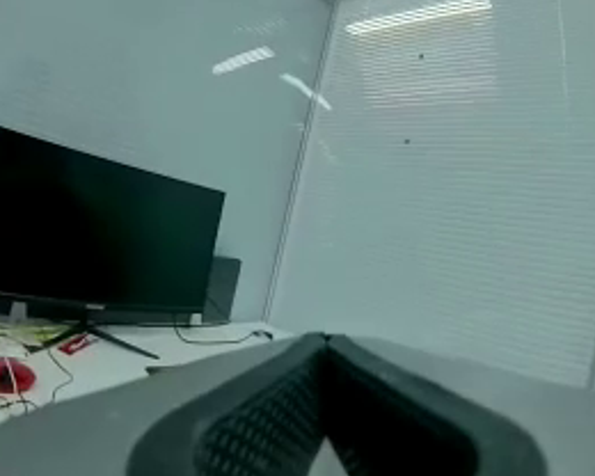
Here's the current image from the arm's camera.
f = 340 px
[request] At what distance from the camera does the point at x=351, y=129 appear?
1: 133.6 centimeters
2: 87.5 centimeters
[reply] 1
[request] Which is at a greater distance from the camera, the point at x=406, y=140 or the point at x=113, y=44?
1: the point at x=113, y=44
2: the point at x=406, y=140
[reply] 2
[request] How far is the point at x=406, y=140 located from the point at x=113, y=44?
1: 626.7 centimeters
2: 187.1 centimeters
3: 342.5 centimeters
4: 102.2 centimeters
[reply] 4
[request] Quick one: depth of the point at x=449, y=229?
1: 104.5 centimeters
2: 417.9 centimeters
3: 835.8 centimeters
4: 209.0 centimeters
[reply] 1
